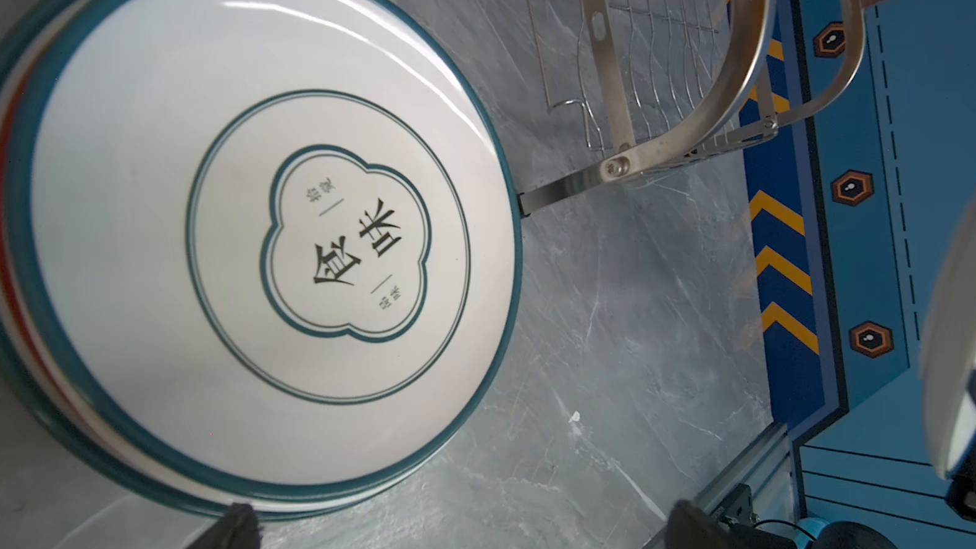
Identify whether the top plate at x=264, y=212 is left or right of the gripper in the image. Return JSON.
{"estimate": "left"}
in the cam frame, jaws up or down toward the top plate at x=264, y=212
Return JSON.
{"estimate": "up"}
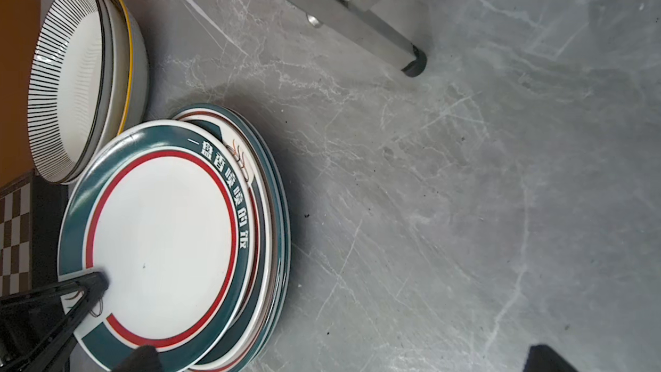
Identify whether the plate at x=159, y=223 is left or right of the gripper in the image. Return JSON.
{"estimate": "left"}
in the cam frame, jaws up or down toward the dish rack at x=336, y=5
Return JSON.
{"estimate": "up"}
